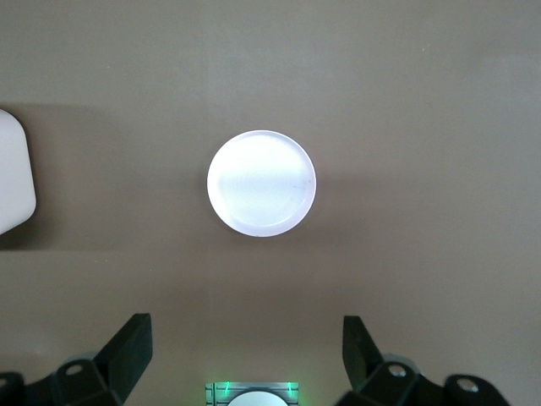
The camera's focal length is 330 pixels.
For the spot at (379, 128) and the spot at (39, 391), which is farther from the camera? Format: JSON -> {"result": "spot at (379, 128)"}
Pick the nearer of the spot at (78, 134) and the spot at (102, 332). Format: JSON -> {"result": "spot at (78, 134)"}
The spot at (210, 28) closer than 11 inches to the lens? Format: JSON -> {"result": false}
